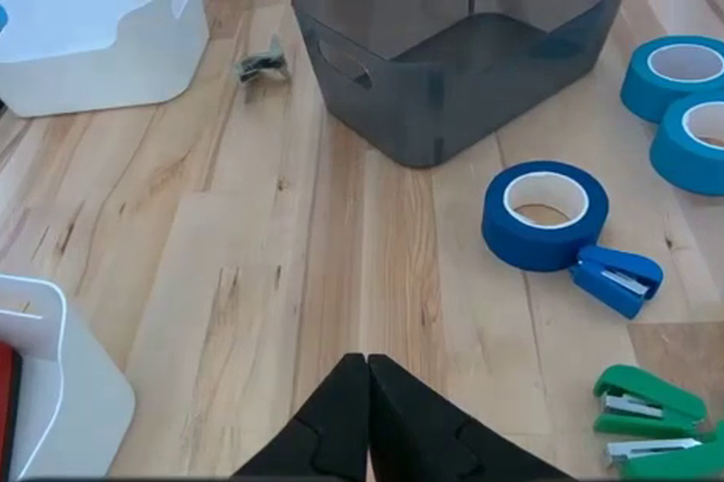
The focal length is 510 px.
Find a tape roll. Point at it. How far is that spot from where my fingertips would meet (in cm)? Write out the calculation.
Where the fingertips would meet: at (368, 376), depth ≈ 11.0 cm
Tape roll: at (535, 248), depth ≈ 26.1 cm
Forward = object depth − fingertip depth = 26.1 − 11.0 = 15.1 cm
Right of the fingertips ≈ 10.0 cm
Down from the fingertips ≈ -3.9 cm
Distance = √(forward² + right² + down²) = √(15.1² + 10.0² + (-3.9)²) = 18.5 cm
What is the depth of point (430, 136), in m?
0.31
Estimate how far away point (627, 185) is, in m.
0.30
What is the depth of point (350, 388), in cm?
8.6
